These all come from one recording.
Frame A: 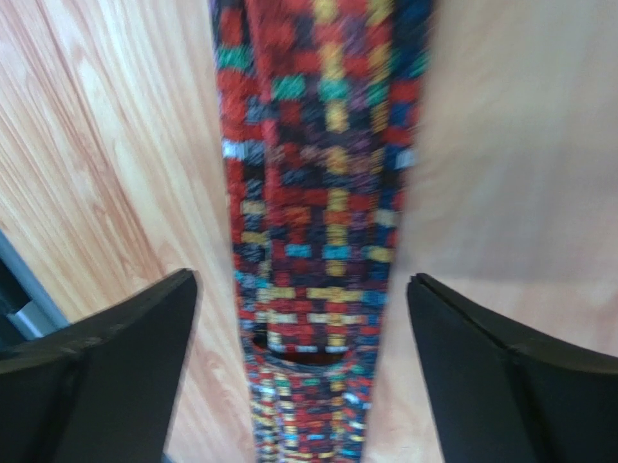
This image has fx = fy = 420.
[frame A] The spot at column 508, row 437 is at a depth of 7.4 centimetres.
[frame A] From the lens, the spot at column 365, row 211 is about 13.7 centimetres away.
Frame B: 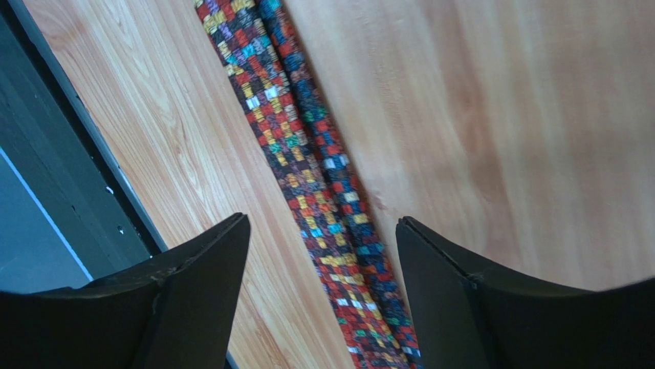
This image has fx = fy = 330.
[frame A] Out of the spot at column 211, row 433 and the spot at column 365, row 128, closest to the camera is the spot at column 365, row 128.
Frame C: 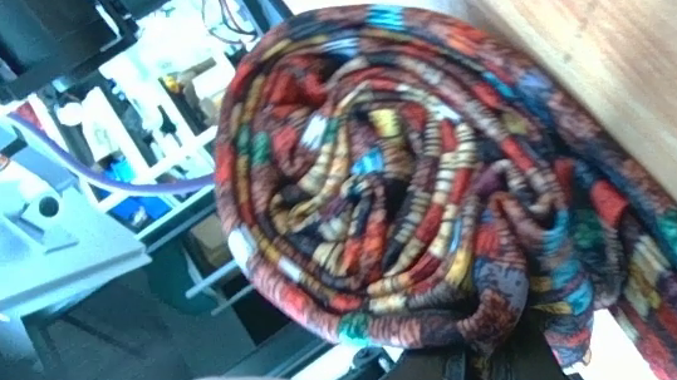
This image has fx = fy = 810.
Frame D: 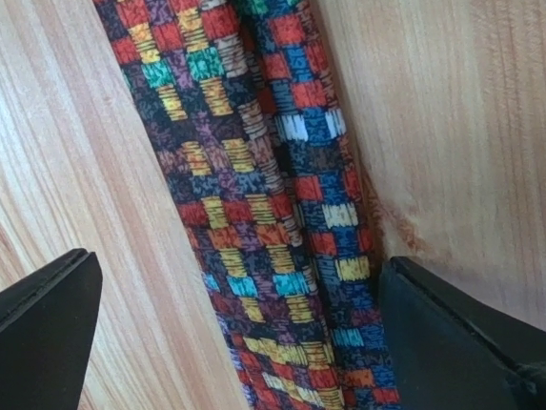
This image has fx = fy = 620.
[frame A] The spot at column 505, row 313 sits 16.7 centimetres from the camera.
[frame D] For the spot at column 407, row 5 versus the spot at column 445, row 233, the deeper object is the spot at column 445, row 233.
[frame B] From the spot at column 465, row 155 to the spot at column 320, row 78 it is 8.4 centimetres.
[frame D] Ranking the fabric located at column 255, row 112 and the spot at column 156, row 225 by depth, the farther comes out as the spot at column 156, row 225.
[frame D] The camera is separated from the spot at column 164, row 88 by 14.1 centimetres.
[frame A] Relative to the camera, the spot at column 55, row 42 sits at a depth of 12.0 centimetres.
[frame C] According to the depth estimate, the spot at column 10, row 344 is 23.7 centimetres from the camera.
